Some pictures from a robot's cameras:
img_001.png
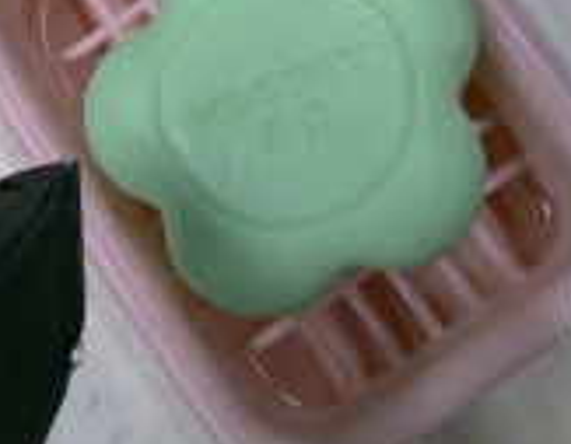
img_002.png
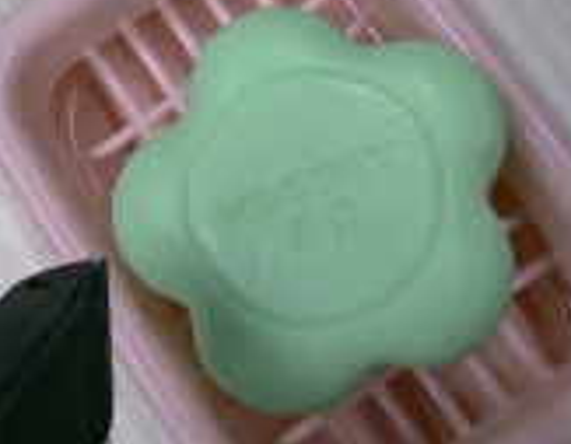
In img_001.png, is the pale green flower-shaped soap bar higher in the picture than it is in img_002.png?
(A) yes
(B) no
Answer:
(A) yes
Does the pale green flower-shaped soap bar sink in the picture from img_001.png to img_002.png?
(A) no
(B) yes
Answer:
(B) yes
